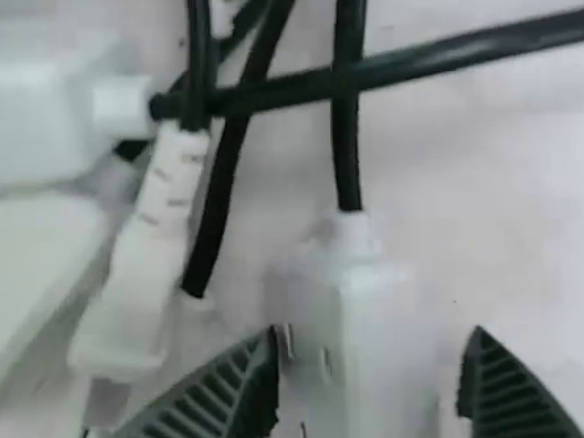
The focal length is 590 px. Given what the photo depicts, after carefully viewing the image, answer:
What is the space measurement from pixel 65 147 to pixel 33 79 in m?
0.011

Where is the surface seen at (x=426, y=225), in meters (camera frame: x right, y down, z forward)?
(0.028, 0.001, 0.123)

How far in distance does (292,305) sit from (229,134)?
0.121 ft

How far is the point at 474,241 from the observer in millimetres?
124

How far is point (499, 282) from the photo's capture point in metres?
0.127

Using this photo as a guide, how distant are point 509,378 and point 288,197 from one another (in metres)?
0.055

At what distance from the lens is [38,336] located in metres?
0.105

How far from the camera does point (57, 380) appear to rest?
140 mm

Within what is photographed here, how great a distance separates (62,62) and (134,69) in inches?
0.91

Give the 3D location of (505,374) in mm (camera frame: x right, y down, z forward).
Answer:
(39, 28, 107)

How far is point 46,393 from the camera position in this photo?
0.142 meters

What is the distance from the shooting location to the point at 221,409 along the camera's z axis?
0.328ft

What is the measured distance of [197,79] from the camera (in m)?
0.100

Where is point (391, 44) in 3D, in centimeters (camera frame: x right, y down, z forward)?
(1.9, -3.3, 11.3)

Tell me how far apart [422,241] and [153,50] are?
0.066 metres

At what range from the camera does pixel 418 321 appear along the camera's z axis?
11.3 centimetres

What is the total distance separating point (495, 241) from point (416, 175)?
0.022m

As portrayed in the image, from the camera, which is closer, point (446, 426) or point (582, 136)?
point (582, 136)

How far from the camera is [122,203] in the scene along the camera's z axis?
0.368 feet

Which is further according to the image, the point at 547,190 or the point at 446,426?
the point at 446,426
